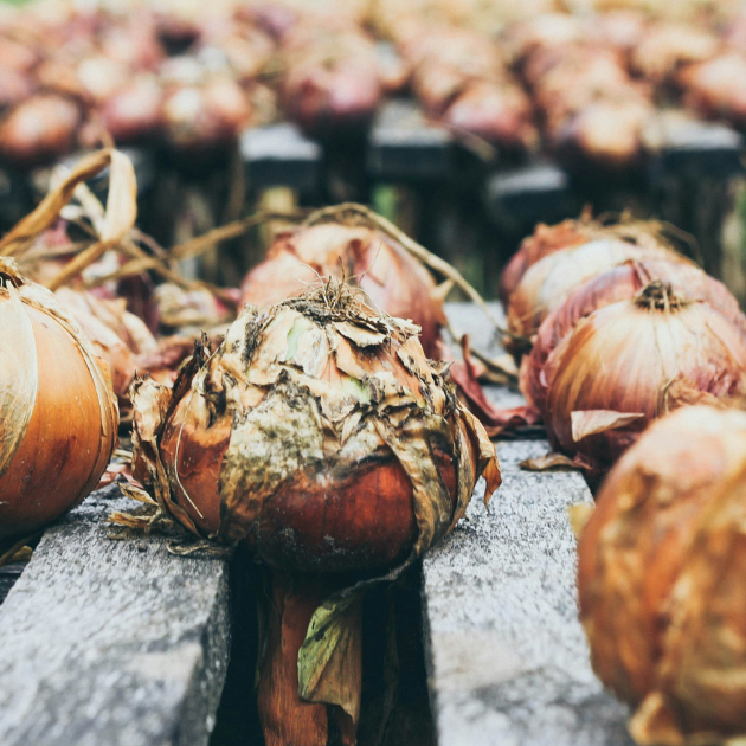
Between the brown dried leaf located at [333, 655] and the onion located at [355, 265], what's closest to the camera? -> brown dried leaf
Say how far the onion located at [355, 265] is from the brown dried leaf located at [333, 655]. I need it in mm. Roughly is fine. Leave out the unit. -> 177
Report the depth value at the point at [333, 565]. I need it in mm. Roughly is fine. Leave out the unit. -> 335
Let me know the depth of the point at [88, 523]. I need it in mm. Roughly is fine. Leave out the unit. -> 375
Which object, the point at [390, 503] or the point at [707, 483], has more distance to the camera? -> point at [390, 503]
Report the point-to-point distance between the point at [707, 483] and the point at [390, 503]. I need it in mm. Roughly is fine. Leave out the unit. -> 96
